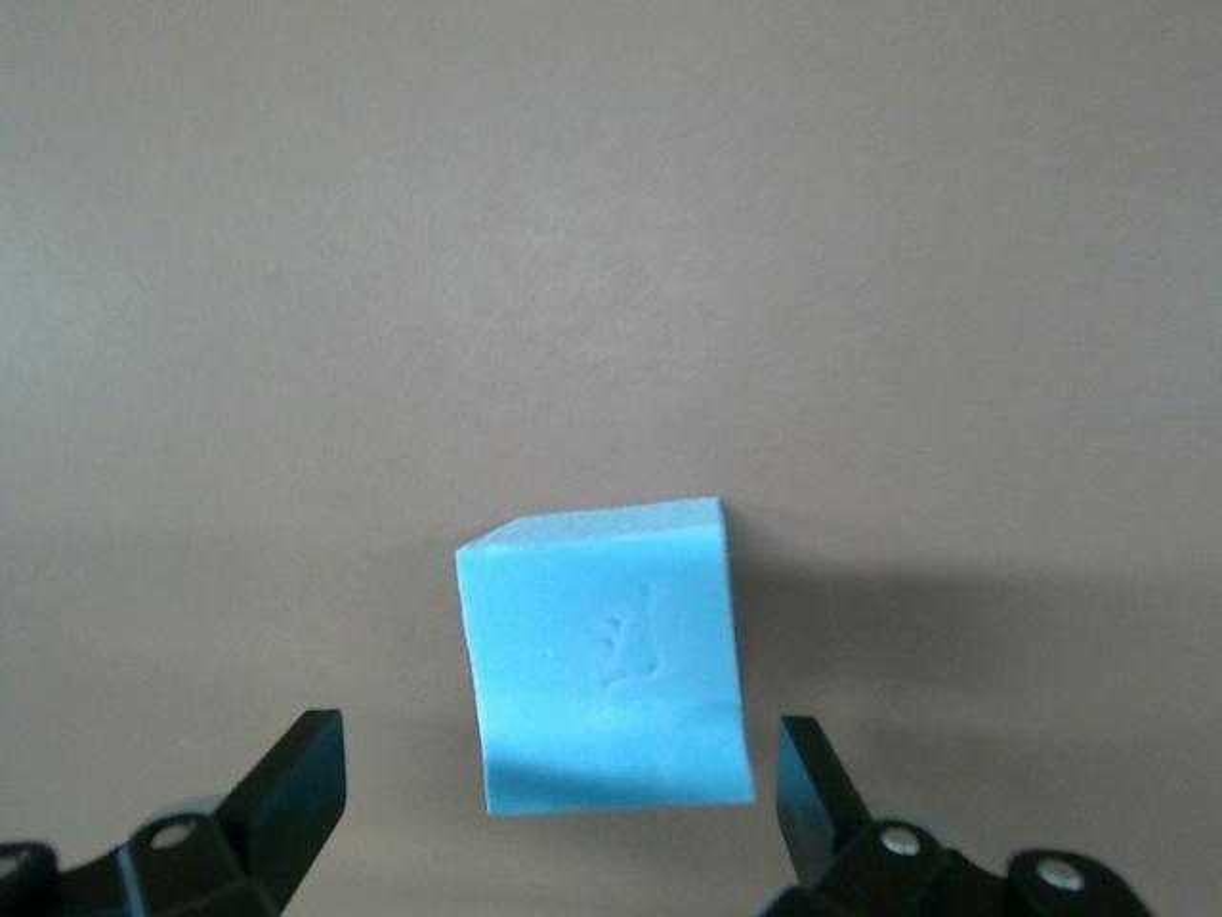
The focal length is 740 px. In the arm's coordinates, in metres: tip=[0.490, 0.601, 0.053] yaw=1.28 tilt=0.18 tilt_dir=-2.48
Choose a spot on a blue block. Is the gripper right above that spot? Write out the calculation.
Blue block: at (596, 612)
Spot straight below the gripper: (567, 730)
Error right in the image ≈ 0.009 m
Error up in the image ≈ 0.030 m
Image right, in the arm's axes = (cos(yaw), sin(yaw)) = (cos(1.28), sin(1.28)) = (0.287, 0.958)
Image up, in the arm's axes = (-sin(yaw), cos(yaw)) = (-0.958, 0.287)
Move = error right · image right + error up · image up = 0.009 · (0.287, 0.958) + 0.030 · (-0.958, 0.287) = (-0.026, 0.017) m
New position = tip + move = (0.490, 0.601) + (-0.026, 0.017) = (0.464, 0.618) m
Length of the move = √((-0.026)² + 0.017²) = 0.031 m
Lined up (within 0.02 m)? 0.031 ≥ 0.02, so no
